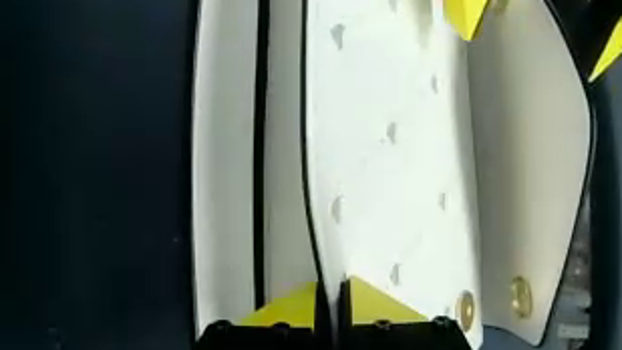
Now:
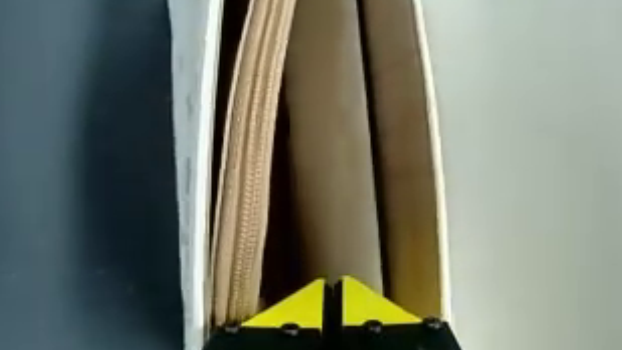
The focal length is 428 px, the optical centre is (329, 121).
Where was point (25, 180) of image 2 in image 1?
[188, 124]
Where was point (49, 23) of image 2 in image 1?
out of view
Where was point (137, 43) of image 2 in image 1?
out of view
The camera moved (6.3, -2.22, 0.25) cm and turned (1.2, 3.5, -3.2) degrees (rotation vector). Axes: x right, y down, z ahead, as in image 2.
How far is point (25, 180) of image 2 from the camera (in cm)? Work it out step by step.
Same point in image 1: (188, 124)
Lens distortion: too large to triangulate
Depth by eye ~ 13.7 cm
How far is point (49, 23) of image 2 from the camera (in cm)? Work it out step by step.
Same point in image 1: out of view, so can't triangulate
Depth by eye ~ 15.1 cm
